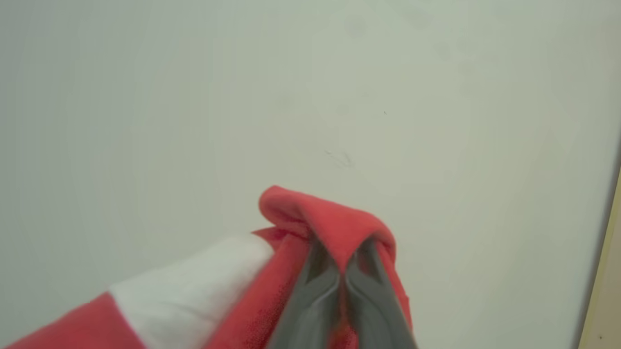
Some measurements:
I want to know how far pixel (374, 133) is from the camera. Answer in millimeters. 467 mm
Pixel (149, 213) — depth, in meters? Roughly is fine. 0.38 m
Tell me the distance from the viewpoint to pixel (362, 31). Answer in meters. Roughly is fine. 0.47 m
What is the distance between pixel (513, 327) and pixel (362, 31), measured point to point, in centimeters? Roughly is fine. 56 cm
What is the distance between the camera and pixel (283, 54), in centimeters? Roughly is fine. 43 cm
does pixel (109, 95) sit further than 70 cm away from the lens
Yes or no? No
